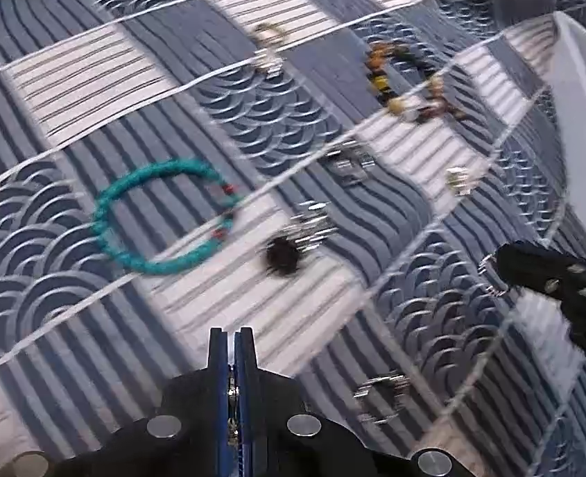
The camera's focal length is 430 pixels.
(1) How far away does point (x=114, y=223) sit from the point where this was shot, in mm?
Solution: approx. 174 millimeters
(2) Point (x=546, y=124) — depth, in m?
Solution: approx. 0.348 meters
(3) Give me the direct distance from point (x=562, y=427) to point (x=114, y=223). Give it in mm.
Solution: approx. 281 millimeters
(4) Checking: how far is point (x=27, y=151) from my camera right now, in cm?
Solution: approx. 17.2 centimeters
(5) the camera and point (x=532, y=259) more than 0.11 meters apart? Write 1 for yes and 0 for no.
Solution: 1
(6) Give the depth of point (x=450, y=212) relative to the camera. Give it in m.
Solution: approx. 0.244 meters
